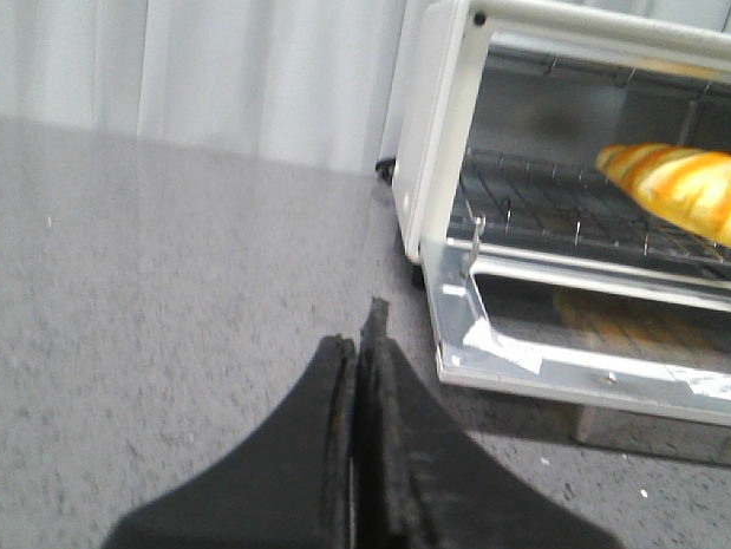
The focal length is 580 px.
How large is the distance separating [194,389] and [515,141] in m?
0.45

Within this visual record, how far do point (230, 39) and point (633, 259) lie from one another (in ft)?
1.73

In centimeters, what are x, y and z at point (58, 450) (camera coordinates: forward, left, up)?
(23.0, 11.9, -6.8)

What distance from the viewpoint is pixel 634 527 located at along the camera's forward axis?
0.24 m

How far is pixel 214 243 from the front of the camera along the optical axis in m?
0.46

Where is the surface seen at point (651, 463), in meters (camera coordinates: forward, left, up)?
(0.285, -0.137, -0.090)

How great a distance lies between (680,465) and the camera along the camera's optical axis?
0.29 m

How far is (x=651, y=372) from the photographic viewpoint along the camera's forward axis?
11.61 inches

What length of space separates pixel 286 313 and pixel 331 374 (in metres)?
0.27

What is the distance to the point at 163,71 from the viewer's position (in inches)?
27.95

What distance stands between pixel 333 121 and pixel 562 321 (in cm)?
44.5

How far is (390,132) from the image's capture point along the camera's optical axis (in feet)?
2.48

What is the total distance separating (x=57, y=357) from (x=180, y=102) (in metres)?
0.52

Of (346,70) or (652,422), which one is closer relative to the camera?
(652,422)

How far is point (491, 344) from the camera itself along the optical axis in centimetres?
29.0

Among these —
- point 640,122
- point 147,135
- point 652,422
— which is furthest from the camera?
point 147,135

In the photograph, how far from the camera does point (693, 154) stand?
0.41 meters

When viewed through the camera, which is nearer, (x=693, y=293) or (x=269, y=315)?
(x=269, y=315)

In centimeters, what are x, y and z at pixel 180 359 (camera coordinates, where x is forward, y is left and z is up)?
(30.0, 9.5, -4.3)

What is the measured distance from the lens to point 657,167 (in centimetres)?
41.3

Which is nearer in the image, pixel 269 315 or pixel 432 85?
pixel 269 315

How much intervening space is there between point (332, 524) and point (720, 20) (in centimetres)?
86.3

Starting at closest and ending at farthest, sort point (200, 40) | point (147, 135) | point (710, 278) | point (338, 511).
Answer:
point (338, 511), point (710, 278), point (200, 40), point (147, 135)
